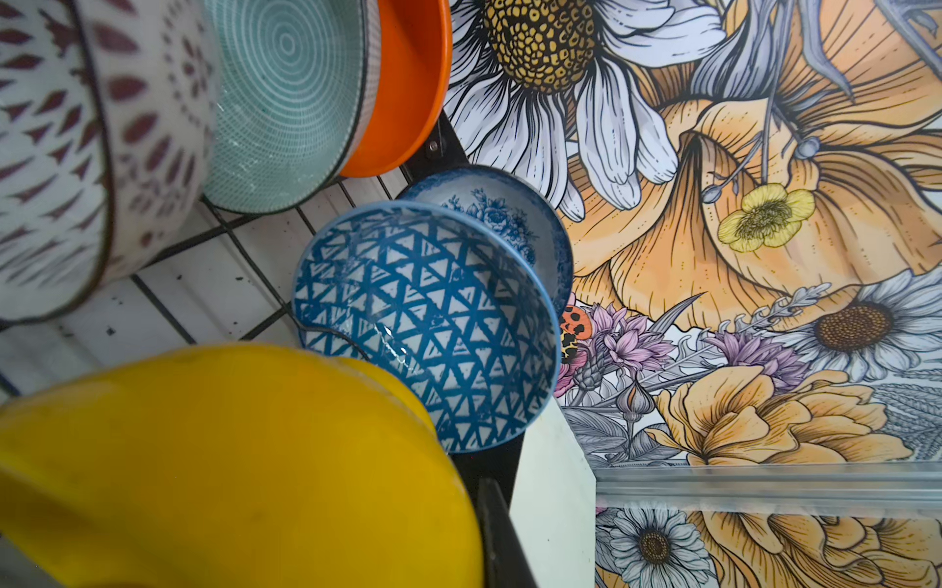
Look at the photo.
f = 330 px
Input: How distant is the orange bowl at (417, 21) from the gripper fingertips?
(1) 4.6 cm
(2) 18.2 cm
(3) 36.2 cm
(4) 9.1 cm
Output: (2) 18.2 cm
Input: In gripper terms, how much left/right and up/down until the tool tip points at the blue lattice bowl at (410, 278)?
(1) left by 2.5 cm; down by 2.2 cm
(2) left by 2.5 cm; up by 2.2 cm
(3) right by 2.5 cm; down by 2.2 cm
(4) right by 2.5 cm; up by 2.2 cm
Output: (2) left by 2.5 cm; up by 2.2 cm
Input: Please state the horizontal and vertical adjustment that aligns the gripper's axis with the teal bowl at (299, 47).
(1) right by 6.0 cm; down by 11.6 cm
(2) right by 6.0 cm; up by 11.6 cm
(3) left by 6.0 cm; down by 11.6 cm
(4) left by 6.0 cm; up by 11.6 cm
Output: (4) left by 6.0 cm; up by 11.6 cm
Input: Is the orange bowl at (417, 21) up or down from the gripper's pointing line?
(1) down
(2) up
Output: (2) up
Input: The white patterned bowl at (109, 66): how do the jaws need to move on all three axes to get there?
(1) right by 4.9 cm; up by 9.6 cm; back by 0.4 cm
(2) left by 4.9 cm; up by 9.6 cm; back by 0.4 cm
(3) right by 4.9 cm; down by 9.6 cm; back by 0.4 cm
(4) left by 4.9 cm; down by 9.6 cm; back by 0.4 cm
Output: (2) left by 4.9 cm; up by 9.6 cm; back by 0.4 cm
